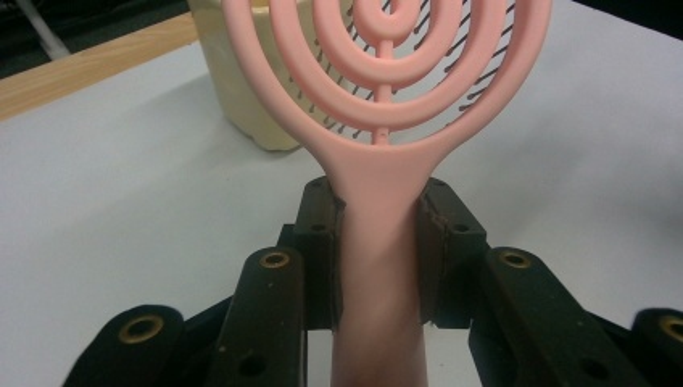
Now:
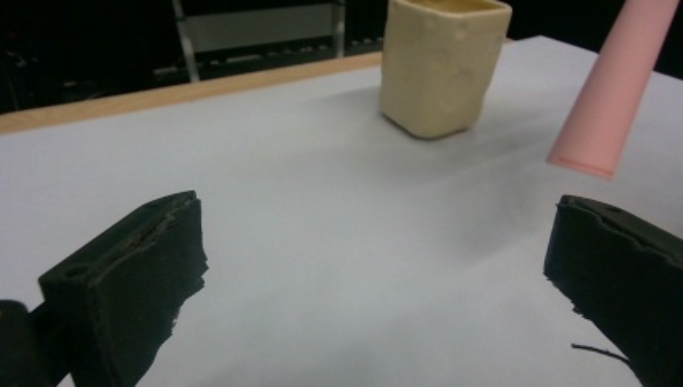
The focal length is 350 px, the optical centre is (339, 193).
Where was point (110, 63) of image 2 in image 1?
out of view
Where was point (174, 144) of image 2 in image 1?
out of view
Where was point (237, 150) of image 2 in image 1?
[27, 226]
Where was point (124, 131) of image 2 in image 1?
out of view
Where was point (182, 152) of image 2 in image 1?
out of view
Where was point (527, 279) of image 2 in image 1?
hidden
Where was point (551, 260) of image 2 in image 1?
on the gripper
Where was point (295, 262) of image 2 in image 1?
out of view
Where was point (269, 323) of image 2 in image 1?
out of view
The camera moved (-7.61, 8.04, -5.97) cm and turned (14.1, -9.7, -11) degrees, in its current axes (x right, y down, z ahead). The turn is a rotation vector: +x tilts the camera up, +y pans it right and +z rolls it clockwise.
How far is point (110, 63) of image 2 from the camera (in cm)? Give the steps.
Same point in image 1: out of view, so can't triangulate
Estimated depth ≈ 144.4 cm
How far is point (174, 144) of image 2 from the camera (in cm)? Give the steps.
Same point in image 1: out of view, so can't triangulate
Estimated depth ≈ 30.5 cm
